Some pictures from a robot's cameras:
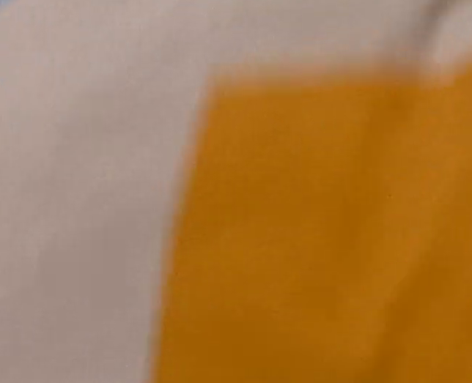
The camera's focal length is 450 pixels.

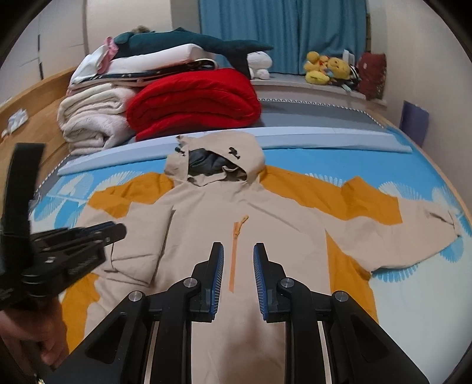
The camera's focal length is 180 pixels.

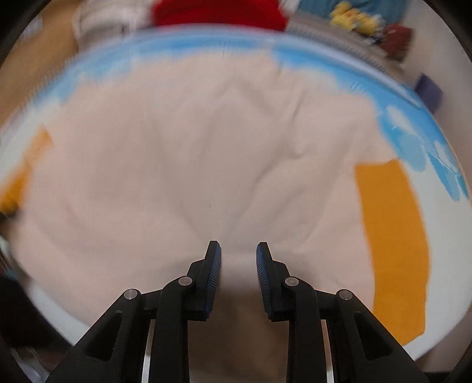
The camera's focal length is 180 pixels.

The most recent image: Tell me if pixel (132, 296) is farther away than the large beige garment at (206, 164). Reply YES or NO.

NO

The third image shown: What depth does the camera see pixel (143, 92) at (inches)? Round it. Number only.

6

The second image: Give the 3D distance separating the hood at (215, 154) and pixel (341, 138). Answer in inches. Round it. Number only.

20

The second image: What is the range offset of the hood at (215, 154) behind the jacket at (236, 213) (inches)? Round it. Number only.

4

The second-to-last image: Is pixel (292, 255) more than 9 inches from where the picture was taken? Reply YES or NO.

YES

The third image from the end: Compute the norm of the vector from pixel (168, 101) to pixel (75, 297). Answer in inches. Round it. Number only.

4

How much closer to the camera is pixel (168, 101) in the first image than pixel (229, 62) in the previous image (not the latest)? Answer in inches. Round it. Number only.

18

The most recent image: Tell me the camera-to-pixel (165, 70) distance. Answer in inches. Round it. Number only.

7

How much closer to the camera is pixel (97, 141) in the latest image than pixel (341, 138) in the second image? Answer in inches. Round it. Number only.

18

